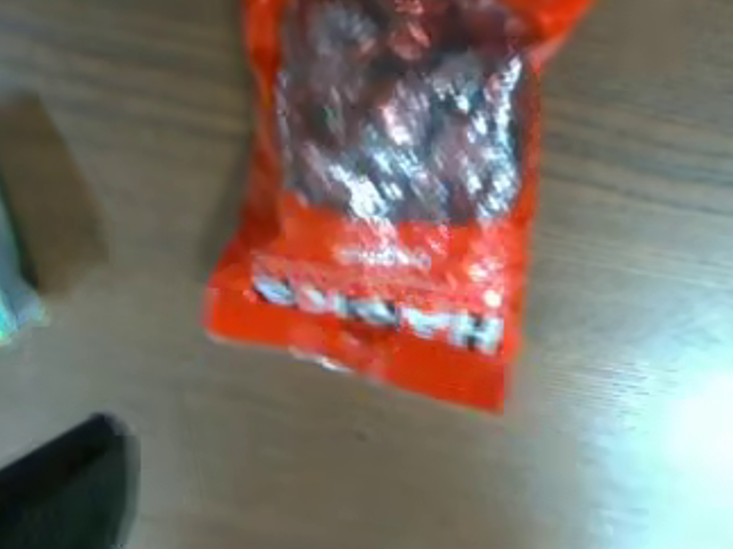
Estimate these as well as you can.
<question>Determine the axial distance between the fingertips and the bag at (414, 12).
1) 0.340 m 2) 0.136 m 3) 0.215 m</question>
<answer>2</answer>
